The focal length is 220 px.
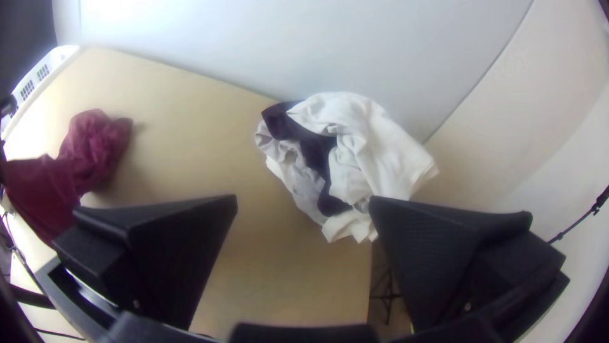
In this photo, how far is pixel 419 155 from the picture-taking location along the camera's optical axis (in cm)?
34.0

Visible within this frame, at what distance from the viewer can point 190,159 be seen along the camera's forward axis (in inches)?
16.98

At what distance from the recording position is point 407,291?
0.067m

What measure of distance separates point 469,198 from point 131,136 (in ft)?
3.532

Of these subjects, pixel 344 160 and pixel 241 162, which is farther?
pixel 241 162

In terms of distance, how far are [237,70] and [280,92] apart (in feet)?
0.565

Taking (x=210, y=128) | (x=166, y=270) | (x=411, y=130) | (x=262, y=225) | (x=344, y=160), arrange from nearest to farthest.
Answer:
(x=166, y=270) < (x=344, y=160) < (x=262, y=225) < (x=210, y=128) < (x=411, y=130)

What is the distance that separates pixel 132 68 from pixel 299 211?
68.9cm

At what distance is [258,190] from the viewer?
44.6cm

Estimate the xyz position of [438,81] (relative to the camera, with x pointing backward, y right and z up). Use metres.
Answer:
(-0.613, 0.450, 0.216)

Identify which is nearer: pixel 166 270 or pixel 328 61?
pixel 166 270

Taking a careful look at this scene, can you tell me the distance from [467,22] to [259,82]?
72.5 centimetres

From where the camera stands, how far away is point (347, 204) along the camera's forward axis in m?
0.346

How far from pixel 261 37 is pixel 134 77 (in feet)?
1.415

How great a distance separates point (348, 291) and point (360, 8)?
26.96 inches

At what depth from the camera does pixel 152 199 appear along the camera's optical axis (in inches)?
13.63

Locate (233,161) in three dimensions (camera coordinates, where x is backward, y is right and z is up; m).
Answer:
(-0.468, -0.160, -0.034)

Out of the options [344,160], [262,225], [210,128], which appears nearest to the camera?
[344,160]

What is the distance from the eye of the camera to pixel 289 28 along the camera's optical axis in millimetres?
571

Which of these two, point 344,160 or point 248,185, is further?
point 248,185

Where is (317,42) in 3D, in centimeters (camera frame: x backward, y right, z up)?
(-59.4, 3.6, 30.3)

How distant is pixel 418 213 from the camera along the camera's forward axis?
67mm

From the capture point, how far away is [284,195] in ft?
1.505
